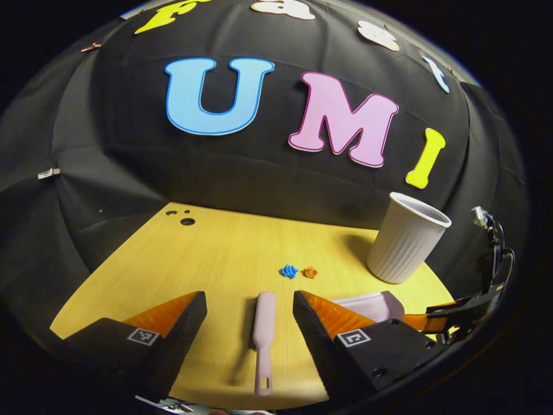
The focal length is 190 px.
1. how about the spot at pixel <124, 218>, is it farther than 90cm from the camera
no
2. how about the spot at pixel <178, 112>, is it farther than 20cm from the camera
yes
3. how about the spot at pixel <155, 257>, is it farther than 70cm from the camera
no
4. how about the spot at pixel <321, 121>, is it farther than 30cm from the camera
yes
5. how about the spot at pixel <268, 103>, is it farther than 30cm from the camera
yes
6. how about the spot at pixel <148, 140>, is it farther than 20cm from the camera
yes
